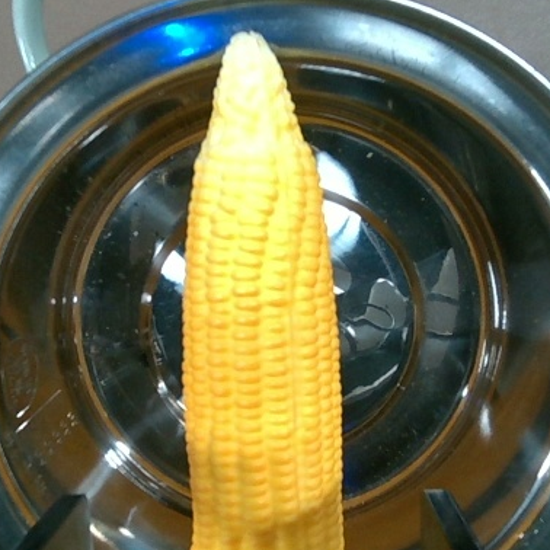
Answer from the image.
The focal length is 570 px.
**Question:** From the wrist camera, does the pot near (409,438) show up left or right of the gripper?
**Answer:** right

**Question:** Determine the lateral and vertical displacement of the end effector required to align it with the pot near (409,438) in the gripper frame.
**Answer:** right 0.07 metres; down 0.03 metres

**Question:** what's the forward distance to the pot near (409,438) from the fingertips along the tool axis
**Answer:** 0.12 metres

